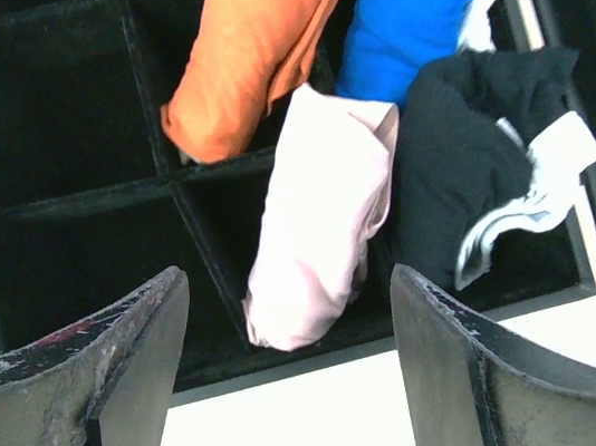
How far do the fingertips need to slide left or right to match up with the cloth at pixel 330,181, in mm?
right by 14 mm
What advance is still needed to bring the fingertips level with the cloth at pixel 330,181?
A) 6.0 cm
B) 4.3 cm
B) 4.3 cm
